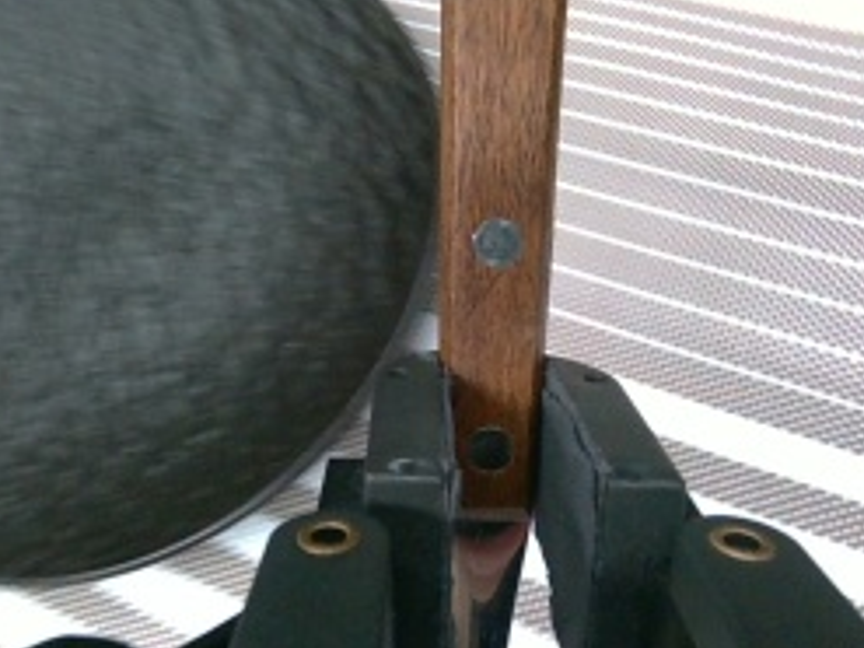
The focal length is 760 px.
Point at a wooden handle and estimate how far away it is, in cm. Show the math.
Location: (515, 187)
Opposite edges: (442, 225), (550, 225)
Apparent span = 550 - 442 = 108 px
Actual span ≈ 1.2 cm
Distance from the camera = focal length × actual span / apparent span = 760 × 1.2 / 108 = 8.4 cm
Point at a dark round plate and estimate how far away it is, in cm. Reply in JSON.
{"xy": [110, 218], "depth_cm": 23.3}
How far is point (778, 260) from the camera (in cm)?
20.1
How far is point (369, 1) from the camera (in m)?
0.226
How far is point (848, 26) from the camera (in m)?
0.223
